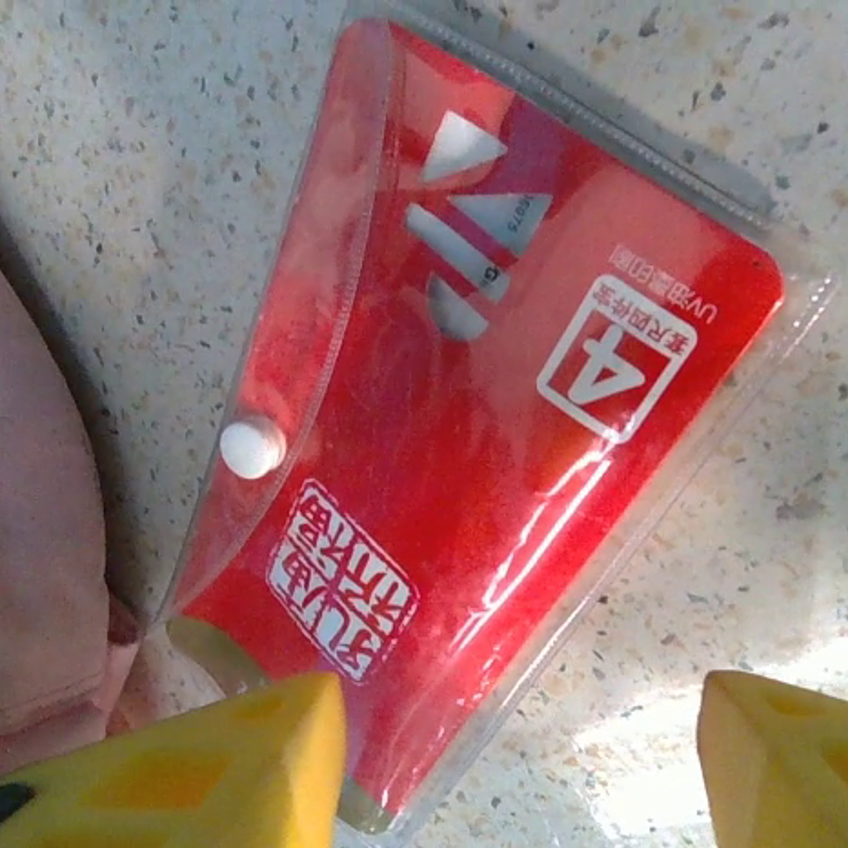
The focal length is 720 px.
tool tip to the red pouch @ <490, 455> along axis:
4.1 cm
the red pouch @ <490, 455> height off gripper centerline, wrist view:
up by 1.6 cm
the red pouch @ <490, 455> offset from gripper (L/R):
left by 0.5 cm
